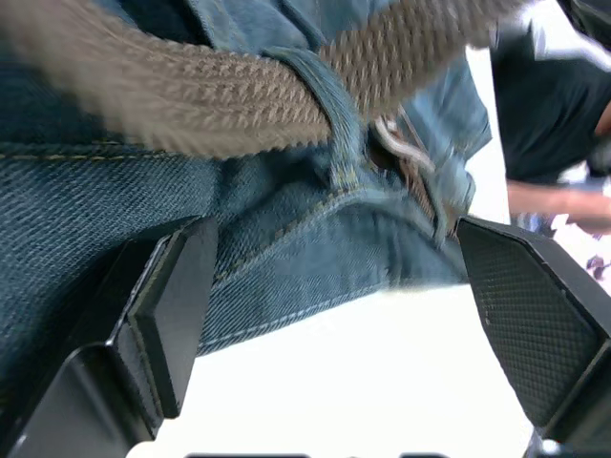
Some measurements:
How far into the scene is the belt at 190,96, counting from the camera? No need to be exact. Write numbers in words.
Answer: seventy-seven millimetres
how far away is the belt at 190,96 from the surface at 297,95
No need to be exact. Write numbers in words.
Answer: thirty-one millimetres
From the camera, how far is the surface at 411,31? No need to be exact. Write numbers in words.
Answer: one hundred eleven millimetres
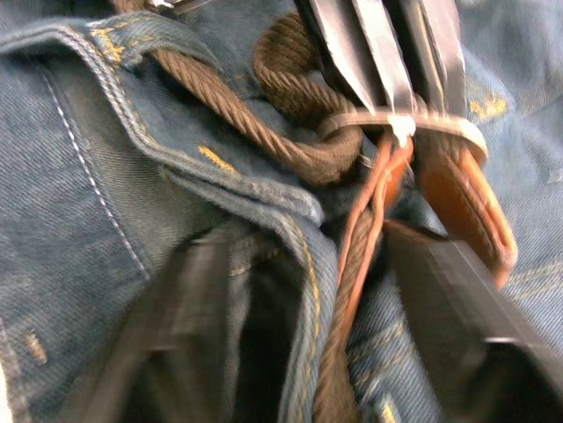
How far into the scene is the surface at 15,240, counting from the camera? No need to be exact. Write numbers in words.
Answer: ninety-one millimetres
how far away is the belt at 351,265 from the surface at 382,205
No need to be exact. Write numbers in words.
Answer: nineteen millimetres
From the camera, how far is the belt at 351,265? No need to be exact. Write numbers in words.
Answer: seventy-seven millimetres
